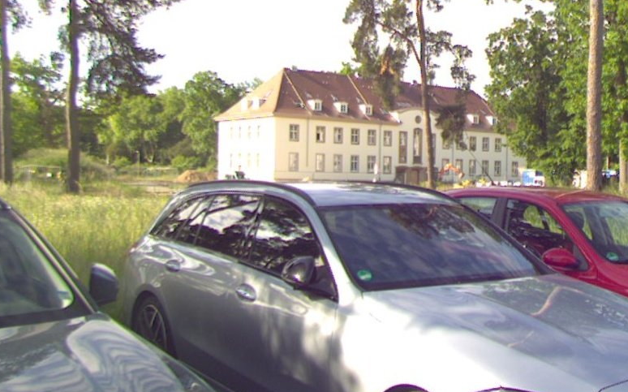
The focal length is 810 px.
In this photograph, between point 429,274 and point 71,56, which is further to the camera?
point 71,56

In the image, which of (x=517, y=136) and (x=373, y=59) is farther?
(x=517, y=136)

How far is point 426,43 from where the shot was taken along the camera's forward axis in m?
59.5

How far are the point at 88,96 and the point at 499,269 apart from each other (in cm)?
4635

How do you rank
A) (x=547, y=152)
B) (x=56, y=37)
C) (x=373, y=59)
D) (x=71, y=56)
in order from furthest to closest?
(x=547, y=152) → (x=373, y=59) → (x=71, y=56) → (x=56, y=37)

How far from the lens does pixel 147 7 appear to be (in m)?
49.0

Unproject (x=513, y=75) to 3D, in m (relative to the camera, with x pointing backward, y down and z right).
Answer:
(-74.08, -10.96, 18.86)

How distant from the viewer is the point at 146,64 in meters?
49.8

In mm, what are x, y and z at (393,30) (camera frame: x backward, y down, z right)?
(-57158, -11392, 5812)

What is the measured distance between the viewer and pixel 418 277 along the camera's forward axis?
4.09 meters

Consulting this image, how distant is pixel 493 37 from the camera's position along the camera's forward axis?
246 feet

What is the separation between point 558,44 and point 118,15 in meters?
39.3

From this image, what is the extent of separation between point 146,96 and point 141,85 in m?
1.13

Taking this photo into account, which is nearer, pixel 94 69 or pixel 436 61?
pixel 94 69

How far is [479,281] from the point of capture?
13.5 feet

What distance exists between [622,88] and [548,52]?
95.9ft

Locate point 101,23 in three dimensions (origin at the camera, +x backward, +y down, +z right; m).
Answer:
(-47.89, -9.43, -11.70)

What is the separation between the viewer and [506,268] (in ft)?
14.7

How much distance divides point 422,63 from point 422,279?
5454 centimetres

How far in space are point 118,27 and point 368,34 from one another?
58.3ft

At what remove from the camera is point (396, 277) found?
13.3ft

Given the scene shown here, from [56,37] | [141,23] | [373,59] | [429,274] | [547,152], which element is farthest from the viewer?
[547,152]

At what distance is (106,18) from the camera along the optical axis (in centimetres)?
4981
